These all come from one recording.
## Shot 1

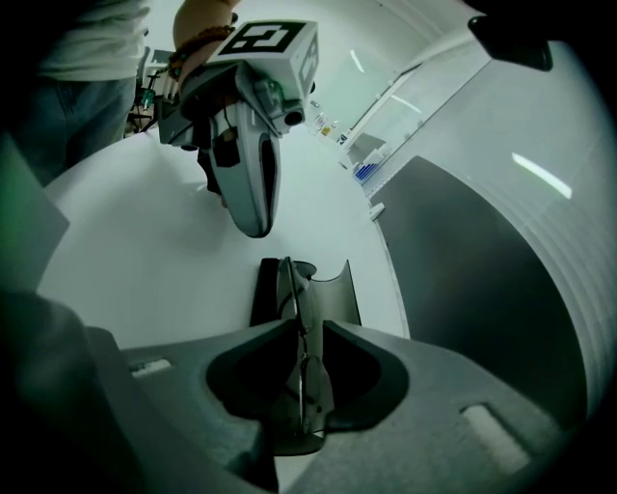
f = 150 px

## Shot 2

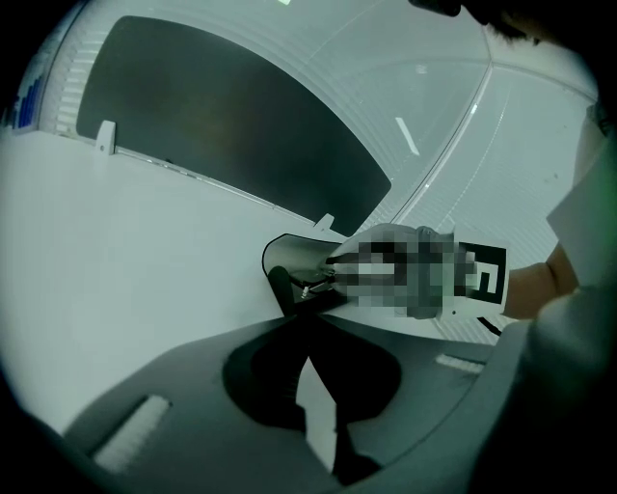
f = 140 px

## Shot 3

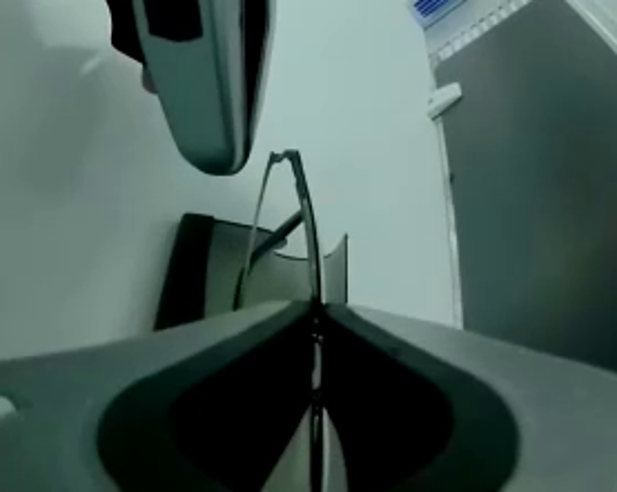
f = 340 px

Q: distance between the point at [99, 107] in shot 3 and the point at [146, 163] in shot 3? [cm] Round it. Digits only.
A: 4
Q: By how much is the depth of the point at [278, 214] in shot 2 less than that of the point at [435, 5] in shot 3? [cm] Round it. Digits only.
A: 24
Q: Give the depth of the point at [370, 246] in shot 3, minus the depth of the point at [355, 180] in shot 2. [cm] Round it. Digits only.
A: -7
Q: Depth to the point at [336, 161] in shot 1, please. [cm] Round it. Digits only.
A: 71
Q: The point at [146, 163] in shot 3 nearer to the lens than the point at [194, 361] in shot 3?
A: no
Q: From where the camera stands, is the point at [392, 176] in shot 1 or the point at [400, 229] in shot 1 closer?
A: point at [400, 229] in shot 1
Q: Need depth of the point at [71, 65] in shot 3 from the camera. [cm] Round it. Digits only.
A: 15
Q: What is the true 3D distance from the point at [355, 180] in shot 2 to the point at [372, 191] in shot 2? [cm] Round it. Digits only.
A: 8
